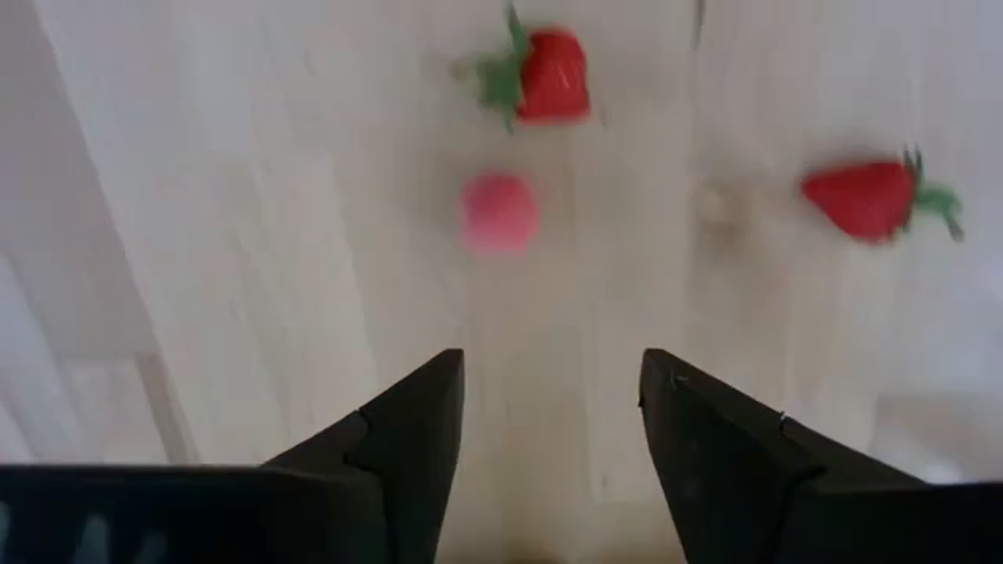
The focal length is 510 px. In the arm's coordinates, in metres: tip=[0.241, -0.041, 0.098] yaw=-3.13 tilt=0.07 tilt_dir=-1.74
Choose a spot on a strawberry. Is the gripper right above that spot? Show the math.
Strawberry: at (869, 195)
Going straight down, the gripper lands at: (528, 261)
Gap right in the picture ~ 0.124 m
Gap up in the picture ~ 0.029 m
Picture right, in the arm's axes = (cos(yaw), sin(yaw)) = (cos(-3.13), sin(-3.13)) = (-1.000, -0.012)
Picture up, in the arm's axes = (-sin(yaw), cos(yaw)) = (0.012, -1.000)
Move = gap right * picture right + gap up * picture up = 0.124 * (-1.000, -0.012) + 0.029 * (0.012, -1.000) = (-0.124, -0.030) m
New position = tip + move = (0.241, -0.041) + (-0.124, -0.030) = (0.117, -0.071) m
Distance to move = sqrt((-0.124)**2 + (-0.030)**2) = 0.128 m
Lined up (within 0.02 m)? 0.128 >= 0.02, so no
